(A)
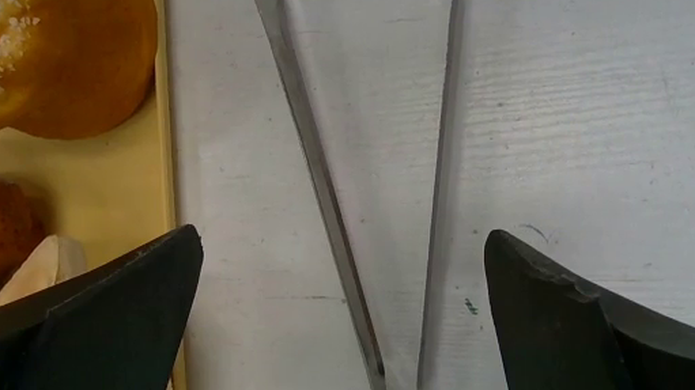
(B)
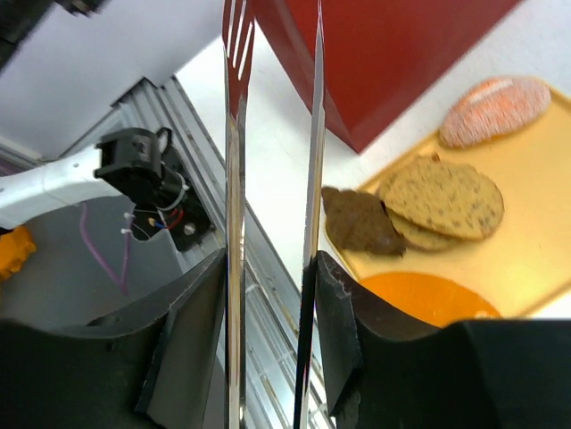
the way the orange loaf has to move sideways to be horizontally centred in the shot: left.
